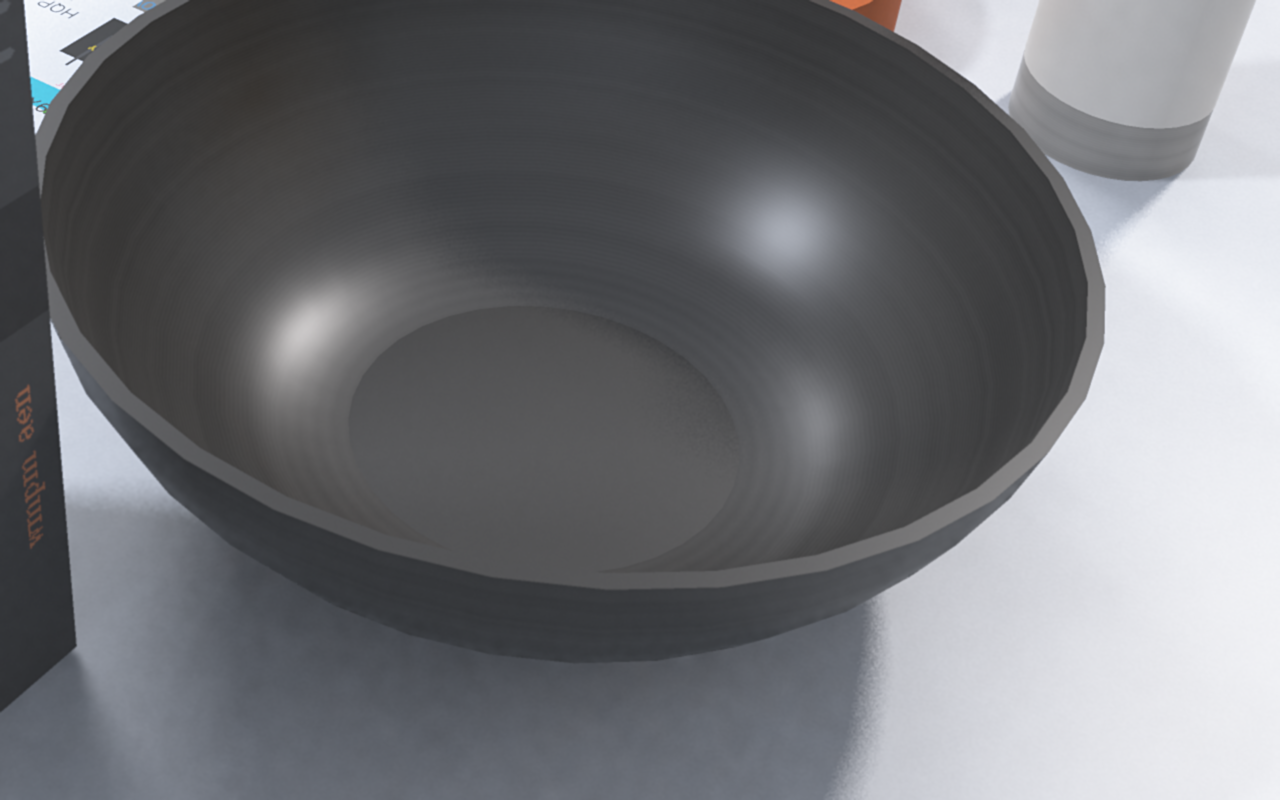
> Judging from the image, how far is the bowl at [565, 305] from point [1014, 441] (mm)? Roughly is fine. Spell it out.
One hundred seven millimetres
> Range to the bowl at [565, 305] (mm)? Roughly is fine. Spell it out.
Three hundred ninety-one millimetres
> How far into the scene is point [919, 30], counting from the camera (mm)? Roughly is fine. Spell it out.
Five hundred one millimetres
